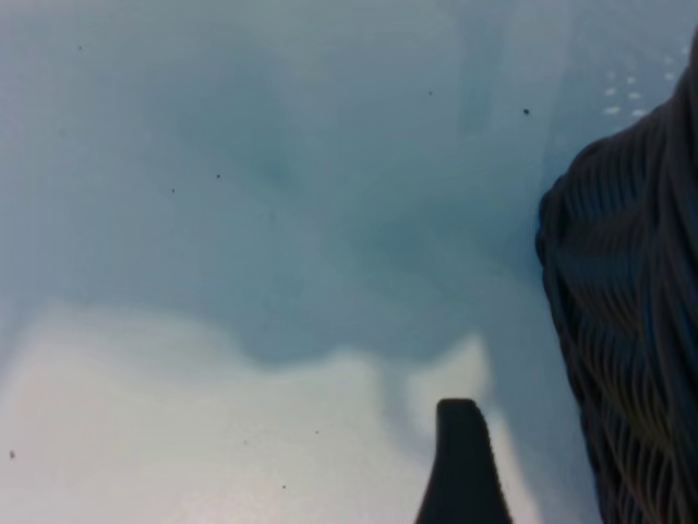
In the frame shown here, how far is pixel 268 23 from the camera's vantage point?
0.627ft

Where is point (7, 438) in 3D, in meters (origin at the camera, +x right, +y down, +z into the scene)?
(-0.105, 0.057, 0.171)

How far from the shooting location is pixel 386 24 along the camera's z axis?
0.664 ft

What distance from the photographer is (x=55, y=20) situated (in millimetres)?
174

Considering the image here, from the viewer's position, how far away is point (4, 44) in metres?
0.170

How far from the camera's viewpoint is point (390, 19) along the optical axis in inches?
7.98

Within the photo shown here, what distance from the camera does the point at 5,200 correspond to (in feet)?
0.560

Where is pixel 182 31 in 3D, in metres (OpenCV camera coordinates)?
(-0.056, -0.070, 0.184)

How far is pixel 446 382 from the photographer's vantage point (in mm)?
206

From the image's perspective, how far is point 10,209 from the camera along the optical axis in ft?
0.560

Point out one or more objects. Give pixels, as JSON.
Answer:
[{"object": "basket wall", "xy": [632, 328]}]
